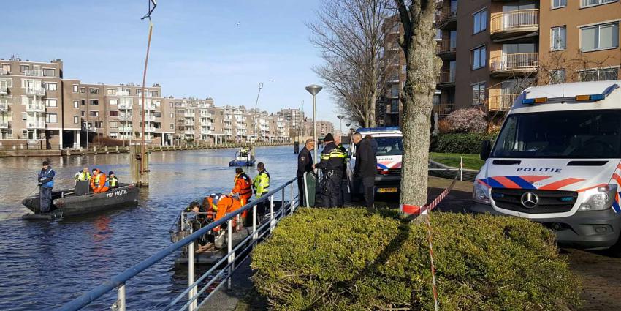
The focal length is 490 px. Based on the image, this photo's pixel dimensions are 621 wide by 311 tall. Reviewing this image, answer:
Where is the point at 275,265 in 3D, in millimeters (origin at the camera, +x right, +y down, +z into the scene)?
(-327, 1033, 4633)

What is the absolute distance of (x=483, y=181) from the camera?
8.37 metres

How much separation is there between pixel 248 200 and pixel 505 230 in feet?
37.3

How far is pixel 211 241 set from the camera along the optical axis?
45.5ft

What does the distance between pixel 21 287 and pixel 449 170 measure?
1666 centimetres

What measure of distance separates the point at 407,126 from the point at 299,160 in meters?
7.02

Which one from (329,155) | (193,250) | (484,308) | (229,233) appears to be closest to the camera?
(484,308)

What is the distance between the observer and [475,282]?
4230 mm

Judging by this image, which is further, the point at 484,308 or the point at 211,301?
the point at 211,301

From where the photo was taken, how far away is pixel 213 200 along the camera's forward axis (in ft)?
45.7

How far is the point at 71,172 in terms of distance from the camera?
4856cm

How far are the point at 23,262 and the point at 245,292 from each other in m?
11.4

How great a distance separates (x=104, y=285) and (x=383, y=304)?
2.29 meters

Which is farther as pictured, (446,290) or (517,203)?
(517,203)

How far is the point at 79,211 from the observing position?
898 inches

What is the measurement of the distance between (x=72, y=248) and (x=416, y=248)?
15.3 metres

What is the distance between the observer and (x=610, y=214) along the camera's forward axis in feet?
23.5

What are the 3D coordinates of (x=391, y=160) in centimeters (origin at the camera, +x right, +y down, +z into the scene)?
(260, 16, 1566)

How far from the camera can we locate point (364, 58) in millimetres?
31297

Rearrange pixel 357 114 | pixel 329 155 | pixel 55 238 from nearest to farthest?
pixel 329 155 → pixel 55 238 → pixel 357 114

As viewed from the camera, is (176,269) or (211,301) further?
(176,269)

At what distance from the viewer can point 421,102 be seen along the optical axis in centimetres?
591

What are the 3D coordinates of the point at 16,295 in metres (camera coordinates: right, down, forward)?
(-7.00, 3.32, 11.70)
